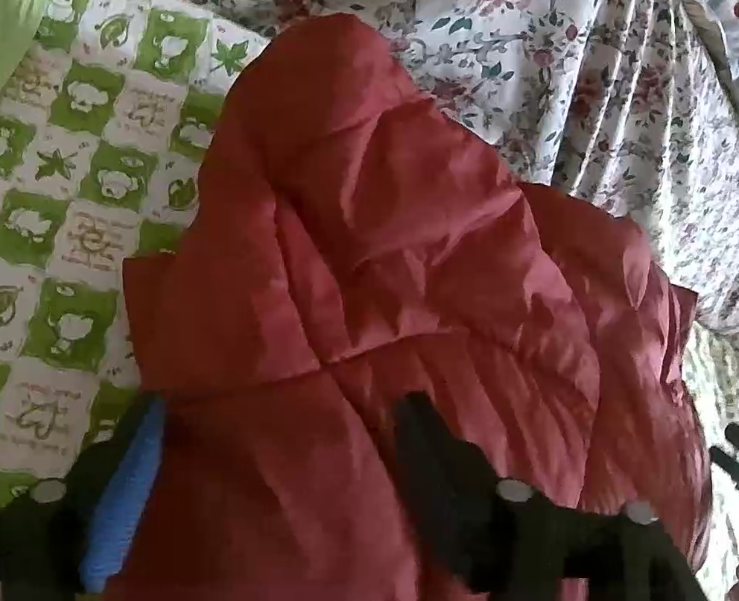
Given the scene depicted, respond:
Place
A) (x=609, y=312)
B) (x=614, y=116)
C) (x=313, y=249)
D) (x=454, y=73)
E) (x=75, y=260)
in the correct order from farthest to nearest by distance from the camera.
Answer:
(x=614, y=116) → (x=454, y=73) → (x=609, y=312) → (x=75, y=260) → (x=313, y=249)

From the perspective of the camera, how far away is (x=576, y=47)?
11.13 inches

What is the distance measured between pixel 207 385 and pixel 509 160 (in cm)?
32.9

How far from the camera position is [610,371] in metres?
0.21

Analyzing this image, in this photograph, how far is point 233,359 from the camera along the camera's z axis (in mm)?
128

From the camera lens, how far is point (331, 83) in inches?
6.56

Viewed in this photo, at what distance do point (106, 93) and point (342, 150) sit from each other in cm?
16.9

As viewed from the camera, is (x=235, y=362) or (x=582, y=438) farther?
(x=582, y=438)

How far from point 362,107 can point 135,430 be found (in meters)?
0.14

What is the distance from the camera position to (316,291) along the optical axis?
0.15 metres

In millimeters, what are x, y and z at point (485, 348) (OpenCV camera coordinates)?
(47, 19, 180)

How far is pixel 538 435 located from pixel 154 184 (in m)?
0.23

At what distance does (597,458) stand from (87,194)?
0.951 feet

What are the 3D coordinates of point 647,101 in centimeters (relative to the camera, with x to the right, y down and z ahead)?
(26.9, -17.5, 34.1)

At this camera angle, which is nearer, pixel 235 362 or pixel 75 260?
pixel 235 362

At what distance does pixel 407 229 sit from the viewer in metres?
0.18

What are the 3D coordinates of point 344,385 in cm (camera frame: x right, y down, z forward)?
(-0.7, 2.6, 13.8)

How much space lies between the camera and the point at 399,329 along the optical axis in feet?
0.54

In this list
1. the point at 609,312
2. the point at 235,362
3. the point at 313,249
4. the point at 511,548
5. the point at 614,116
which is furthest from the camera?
the point at 614,116

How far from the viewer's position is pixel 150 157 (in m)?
0.24

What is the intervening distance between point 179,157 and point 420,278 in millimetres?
169

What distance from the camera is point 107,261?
0.665 feet
